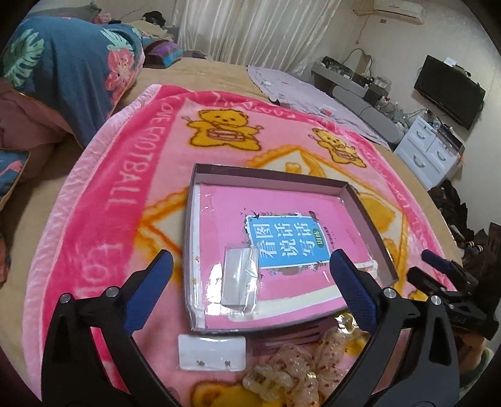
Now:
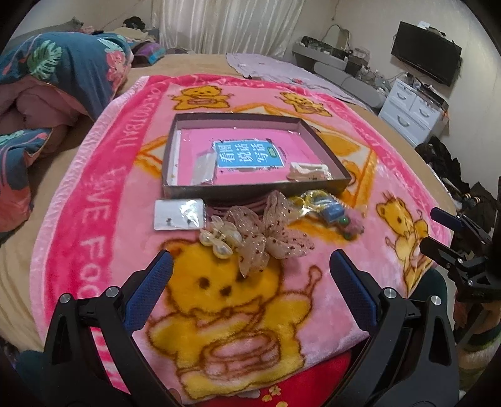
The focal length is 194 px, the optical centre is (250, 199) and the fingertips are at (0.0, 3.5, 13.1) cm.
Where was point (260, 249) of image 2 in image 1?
[314, 398]
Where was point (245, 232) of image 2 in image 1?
[295, 373]
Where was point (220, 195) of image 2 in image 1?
[268, 330]
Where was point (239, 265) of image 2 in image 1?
out of view
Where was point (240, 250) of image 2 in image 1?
[289, 394]
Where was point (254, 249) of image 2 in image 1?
[307, 399]
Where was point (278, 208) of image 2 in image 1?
[334, 346]
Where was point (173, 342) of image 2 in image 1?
out of view
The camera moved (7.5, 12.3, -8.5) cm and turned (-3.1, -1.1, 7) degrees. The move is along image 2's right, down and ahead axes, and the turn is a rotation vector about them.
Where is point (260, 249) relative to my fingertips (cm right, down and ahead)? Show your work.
Match in image 1: (314, 398)
Lens distortion: too large to triangulate
Depth by eye: about 19.2 cm
Right of the camera = (x - centre x) * depth / focal length = (260 - 250) * 19.2 / 194 = 1.0 cm
Down from the camera = (y - centre y) * depth / focal length = (249 - 199) * 19.2 / 194 = 4.9 cm
Offset = (right, down, depth) - fingertips = (1.0, 4.9, 19.2) - (0.0, 3.5, 13.1) = (1.0, 1.4, 6.1) cm
Would the fingertips close on that exact spot? no
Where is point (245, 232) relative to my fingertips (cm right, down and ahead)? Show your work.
Match in image 1: (295, 373)
Lens distortion: too large to triangulate
Depth by eye: about 21.9 cm
Right of the camera = (x - centre x) * depth / focal length = (245 - 250) * 21.9 / 194 = -0.6 cm
Down from the camera = (y - centre y) * depth / focal length = (232 - 199) * 21.9 / 194 = 3.7 cm
Offset = (right, down, depth) - fingertips = (-0.6, 3.7, 21.9) - (0.0, 3.5, 13.1) = (-0.6, 0.2, 8.8) cm
Would the fingertips close on that exact spot? no
